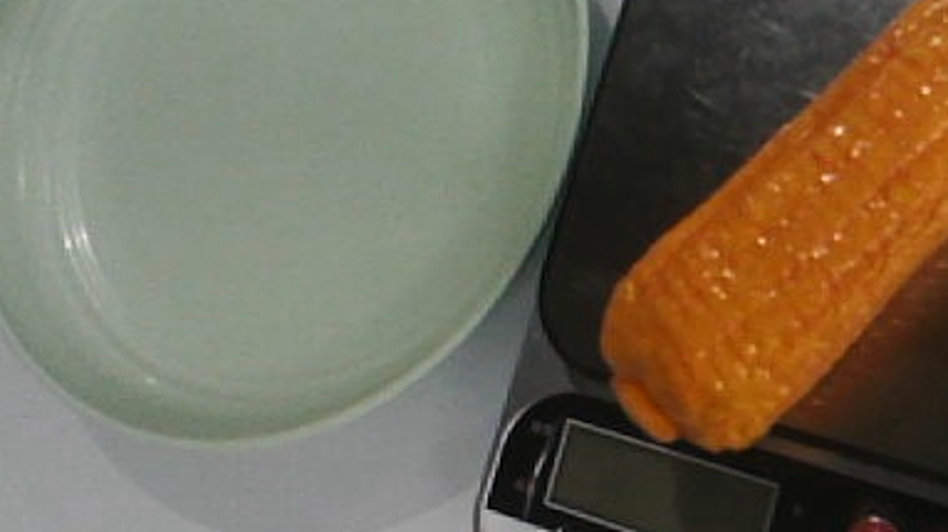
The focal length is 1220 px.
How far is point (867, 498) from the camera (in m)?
0.271
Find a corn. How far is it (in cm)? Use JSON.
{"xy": [741, 308], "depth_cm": 23.5}
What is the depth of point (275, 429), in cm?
31.4
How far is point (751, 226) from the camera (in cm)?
23.7
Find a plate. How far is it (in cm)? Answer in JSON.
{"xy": [278, 82], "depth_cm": 36.1}
